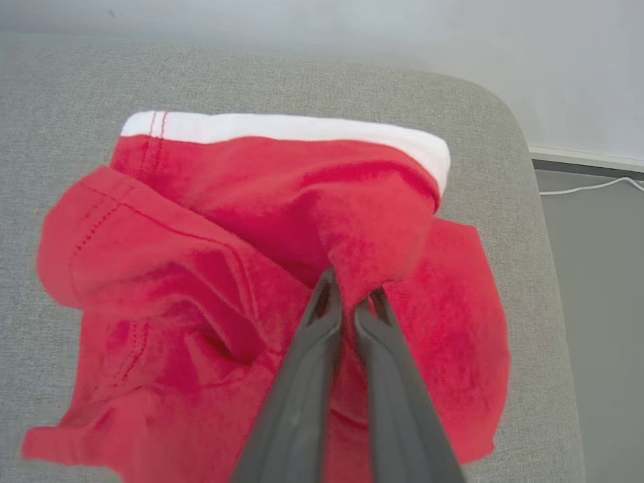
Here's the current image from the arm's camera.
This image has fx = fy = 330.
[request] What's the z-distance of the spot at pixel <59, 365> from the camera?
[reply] 20.6 cm
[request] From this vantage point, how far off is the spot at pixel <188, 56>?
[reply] 30.2 cm
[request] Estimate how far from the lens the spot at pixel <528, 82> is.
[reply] 43.0 cm
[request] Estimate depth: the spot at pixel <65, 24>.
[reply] 41.9 cm
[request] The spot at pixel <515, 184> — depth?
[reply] 29.6 cm
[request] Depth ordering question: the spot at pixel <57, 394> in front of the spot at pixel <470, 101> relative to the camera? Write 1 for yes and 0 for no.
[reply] 1
